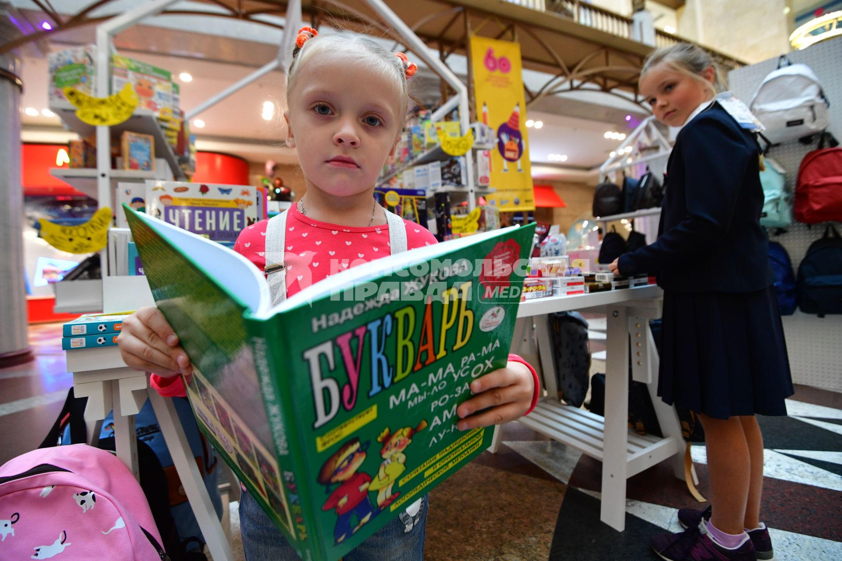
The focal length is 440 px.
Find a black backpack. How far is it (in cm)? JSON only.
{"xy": [570, 356], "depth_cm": 154.9}
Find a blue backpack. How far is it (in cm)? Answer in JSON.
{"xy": [782, 278], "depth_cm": 222.3}
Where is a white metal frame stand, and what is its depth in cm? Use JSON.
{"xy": [615, 420], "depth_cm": 123.5}
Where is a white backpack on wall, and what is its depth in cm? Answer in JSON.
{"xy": [790, 103], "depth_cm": 204.4}
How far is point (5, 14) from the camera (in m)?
2.76
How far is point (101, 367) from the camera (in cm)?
72.5
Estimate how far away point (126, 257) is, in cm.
103.1
